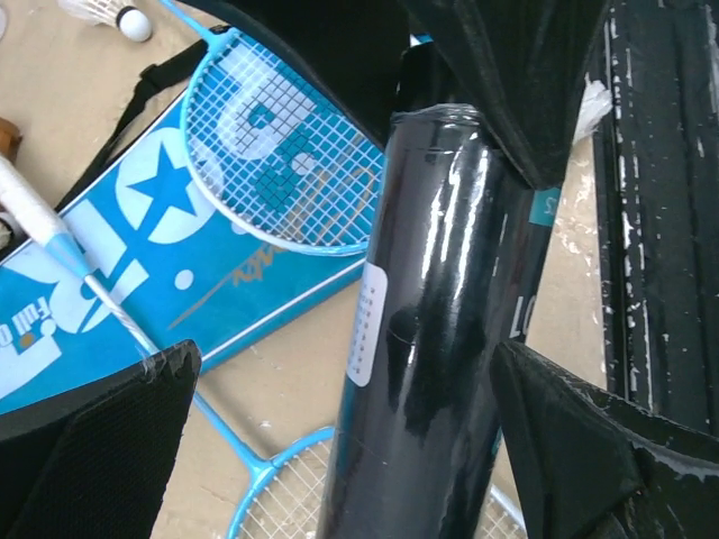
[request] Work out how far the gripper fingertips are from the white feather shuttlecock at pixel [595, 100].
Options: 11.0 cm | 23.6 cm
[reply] 23.6 cm
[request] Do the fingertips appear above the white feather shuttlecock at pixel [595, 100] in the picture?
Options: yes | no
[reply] no
